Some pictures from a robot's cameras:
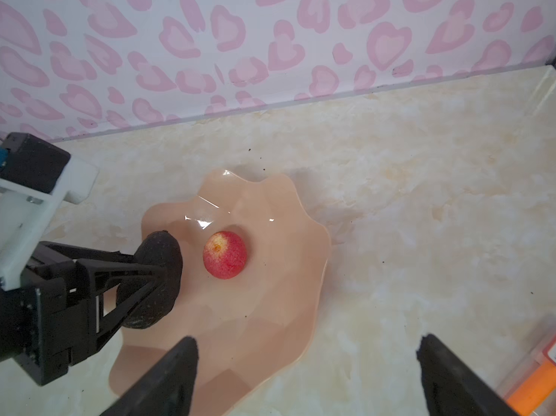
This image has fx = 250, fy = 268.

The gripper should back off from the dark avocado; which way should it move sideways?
right

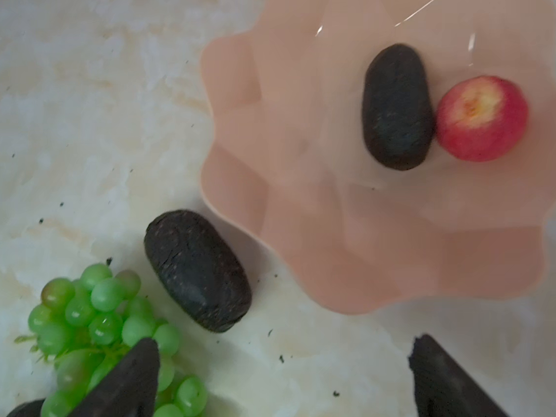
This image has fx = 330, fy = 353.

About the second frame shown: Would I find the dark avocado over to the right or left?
right

